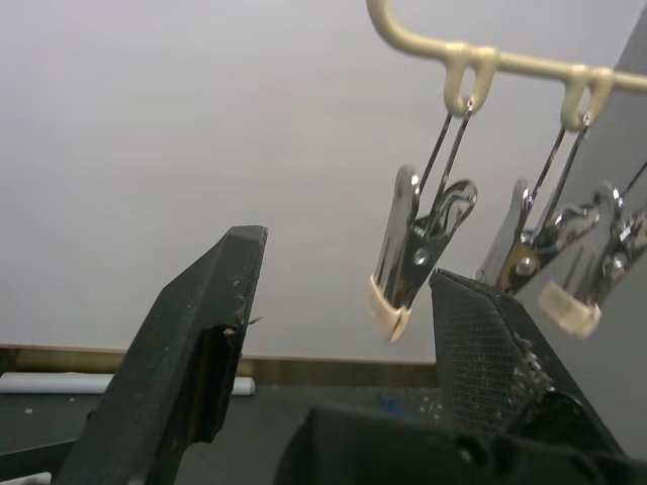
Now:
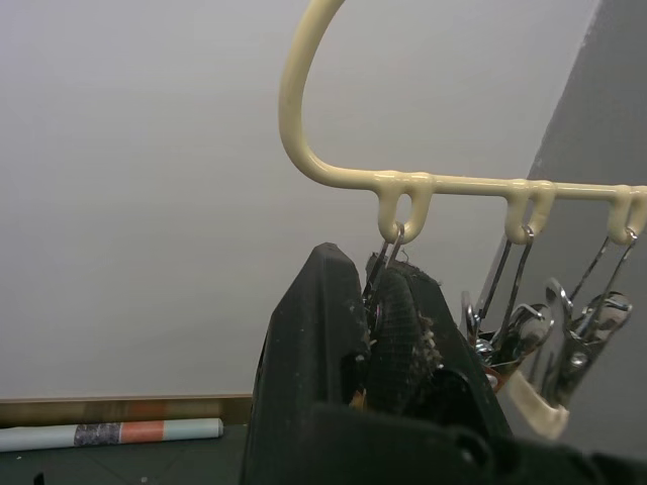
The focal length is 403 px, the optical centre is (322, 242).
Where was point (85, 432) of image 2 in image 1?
hidden
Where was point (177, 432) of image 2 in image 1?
hidden
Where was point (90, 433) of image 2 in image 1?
hidden
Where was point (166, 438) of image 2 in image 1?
hidden
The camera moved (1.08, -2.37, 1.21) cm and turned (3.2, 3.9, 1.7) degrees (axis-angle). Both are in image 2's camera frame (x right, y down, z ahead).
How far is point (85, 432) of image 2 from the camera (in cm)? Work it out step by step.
Same point in image 1: hidden, so can't triangulate
Estimated depth ≈ 87.2 cm
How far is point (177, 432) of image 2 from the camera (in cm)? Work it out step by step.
Same point in image 1: hidden, so can't triangulate
Estimated depth ≈ 91.0 cm
